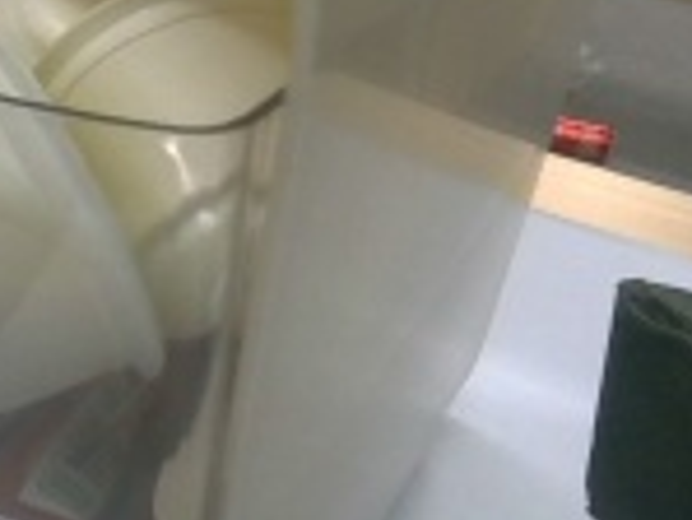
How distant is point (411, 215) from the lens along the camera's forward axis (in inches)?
5.30

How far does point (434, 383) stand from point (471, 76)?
97 millimetres

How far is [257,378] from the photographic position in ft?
0.326

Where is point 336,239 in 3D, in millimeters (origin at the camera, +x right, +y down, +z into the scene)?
(-1, -2, 105)

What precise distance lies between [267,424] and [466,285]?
0.343ft

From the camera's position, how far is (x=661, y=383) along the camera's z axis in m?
0.092

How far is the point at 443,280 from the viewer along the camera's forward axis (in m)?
0.177

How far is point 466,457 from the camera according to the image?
283 millimetres

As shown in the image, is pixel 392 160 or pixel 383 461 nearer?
pixel 392 160

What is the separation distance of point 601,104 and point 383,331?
1937 millimetres

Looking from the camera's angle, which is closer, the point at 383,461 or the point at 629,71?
the point at 383,461

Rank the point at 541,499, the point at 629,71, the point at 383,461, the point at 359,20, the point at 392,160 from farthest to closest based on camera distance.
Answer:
the point at 629,71 → the point at 541,499 → the point at 383,461 → the point at 392,160 → the point at 359,20

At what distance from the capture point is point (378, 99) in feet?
0.331

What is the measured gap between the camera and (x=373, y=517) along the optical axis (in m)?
0.217

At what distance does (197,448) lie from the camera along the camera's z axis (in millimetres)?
109

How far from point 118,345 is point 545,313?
0.252 metres

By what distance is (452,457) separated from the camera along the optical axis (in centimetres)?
28.2

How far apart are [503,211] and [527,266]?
0.148 m

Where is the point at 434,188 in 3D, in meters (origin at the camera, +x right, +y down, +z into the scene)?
(0.011, -0.010, 0.142)

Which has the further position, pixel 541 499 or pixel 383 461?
pixel 541 499

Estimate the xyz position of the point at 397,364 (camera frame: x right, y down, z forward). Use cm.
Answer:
(0.7, 1.7, 16.8)

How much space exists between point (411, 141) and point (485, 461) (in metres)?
0.179

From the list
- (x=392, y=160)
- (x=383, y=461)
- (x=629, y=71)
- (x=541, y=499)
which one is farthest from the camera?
(x=629, y=71)
